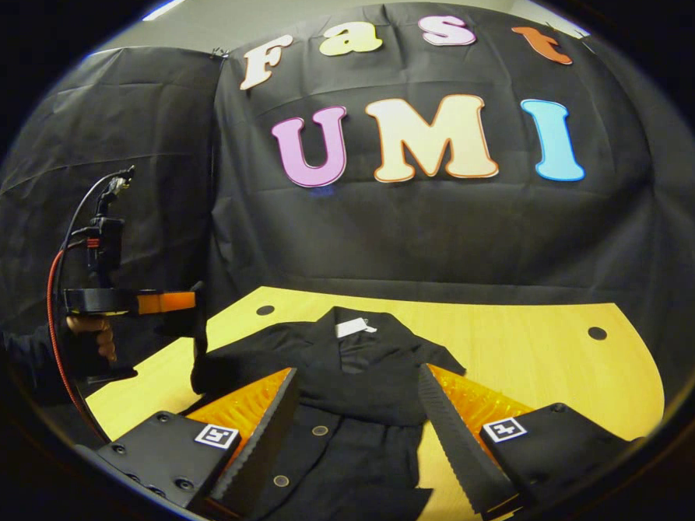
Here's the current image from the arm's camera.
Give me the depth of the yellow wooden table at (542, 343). approx. 338 mm
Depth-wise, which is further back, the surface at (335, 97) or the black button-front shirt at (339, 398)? the surface at (335, 97)
